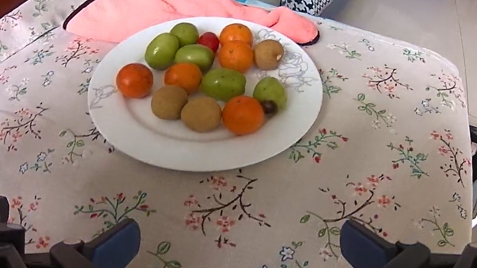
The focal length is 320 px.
the orange located at x=242, y=114 vs the pink towel nearer: The orange.
required jaw opening for the orange located at x=242, y=114: 31 millimeters.
the white plate camera depth: 242 millimeters.
